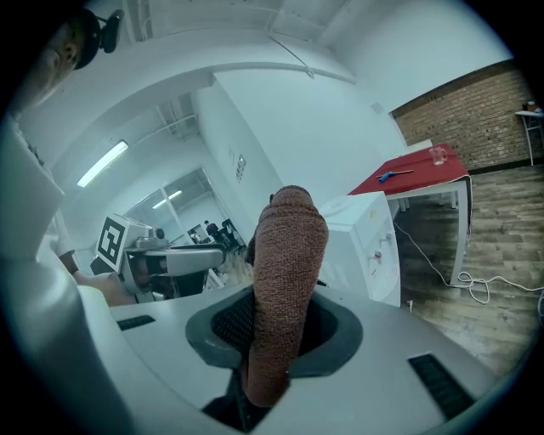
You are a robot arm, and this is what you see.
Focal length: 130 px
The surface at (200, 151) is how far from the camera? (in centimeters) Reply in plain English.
The depth of the surface at (200, 151) is 223.6 cm.
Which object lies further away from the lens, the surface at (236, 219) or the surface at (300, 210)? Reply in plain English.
Measured from the camera, the farther of the surface at (236, 219) and the surface at (300, 210) is the surface at (236, 219).
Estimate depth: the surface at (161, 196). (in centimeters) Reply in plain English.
The depth of the surface at (161, 196) is 202.9 cm.
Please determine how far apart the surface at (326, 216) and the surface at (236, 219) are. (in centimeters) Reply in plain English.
The surface at (326, 216) and the surface at (236, 219) are 222.2 cm apart.
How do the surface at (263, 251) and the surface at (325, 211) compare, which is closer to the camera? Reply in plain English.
Of the two, the surface at (263, 251) and the surface at (325, 211), the one nearest the camera is the surface at (263, 251).
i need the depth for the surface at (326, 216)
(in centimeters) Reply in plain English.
The range from the camera to the surface at (326, 216) is 45.3 cm.
